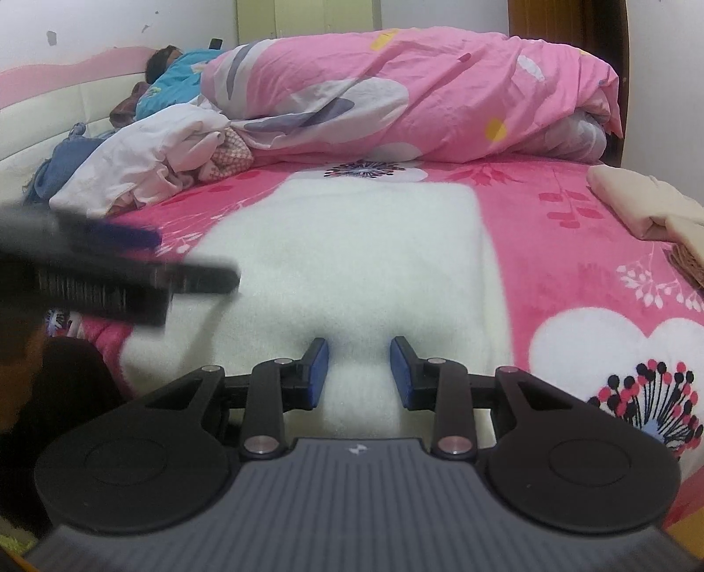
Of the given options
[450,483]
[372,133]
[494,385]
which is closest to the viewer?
[450,483]

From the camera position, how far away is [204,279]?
14.0cm

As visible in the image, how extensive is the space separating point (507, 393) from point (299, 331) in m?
0.09

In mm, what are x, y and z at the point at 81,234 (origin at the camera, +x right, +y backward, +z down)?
(-175, -154, -24)

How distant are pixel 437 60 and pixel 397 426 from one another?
0.68 metres

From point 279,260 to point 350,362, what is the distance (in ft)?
0.27

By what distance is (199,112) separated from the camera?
554 mm

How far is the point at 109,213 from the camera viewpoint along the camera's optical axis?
1.556 feet

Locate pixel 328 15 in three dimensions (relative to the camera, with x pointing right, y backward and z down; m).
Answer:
(-0.192, -1.761, -1.778)

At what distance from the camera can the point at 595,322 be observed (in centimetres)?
19.7

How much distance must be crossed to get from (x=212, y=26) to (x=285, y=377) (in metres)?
2.53

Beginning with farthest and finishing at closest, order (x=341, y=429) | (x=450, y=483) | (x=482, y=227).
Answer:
1. (x=482, y=227)
2. (x=341, y=429)
3. (x=450, y=483)

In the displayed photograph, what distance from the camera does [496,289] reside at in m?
0.19

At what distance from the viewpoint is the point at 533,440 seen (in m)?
0.05

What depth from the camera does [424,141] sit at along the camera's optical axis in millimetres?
558

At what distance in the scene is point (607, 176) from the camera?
0.42 m

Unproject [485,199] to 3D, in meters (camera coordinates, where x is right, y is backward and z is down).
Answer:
(0.185, -0.442, -0.106)

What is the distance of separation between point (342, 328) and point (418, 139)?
506 mm

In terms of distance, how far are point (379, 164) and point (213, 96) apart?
44.9 centimetres

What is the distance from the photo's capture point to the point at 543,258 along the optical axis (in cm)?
28.4

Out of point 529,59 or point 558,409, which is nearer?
point 558,409

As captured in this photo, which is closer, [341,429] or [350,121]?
[341,429]

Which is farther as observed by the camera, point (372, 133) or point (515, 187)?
point (372, 133)
